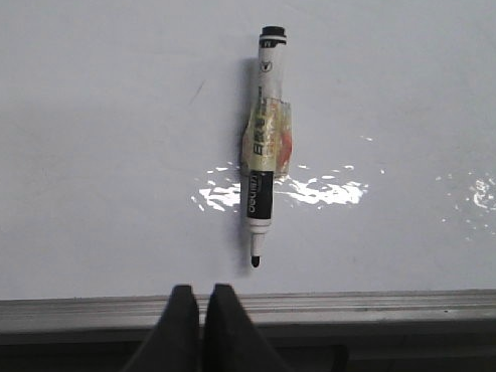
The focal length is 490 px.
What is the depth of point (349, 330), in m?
0.311
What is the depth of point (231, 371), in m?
0.078
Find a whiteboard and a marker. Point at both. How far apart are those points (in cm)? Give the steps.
Whiteboard: at (62, 141), depth ≈ 29.1 cm
Marker: at (263, 141), depth ≈ 27.3 cm
Difference across the image ≈ 11.5 cm
Depth difference = 29.1 − 27.3 = 1.8 cm
Straight-line distance = √(difference across the image² + depth difference²) = √(11.5² + 1.8²) = 11.6 cm
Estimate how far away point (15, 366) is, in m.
0.310
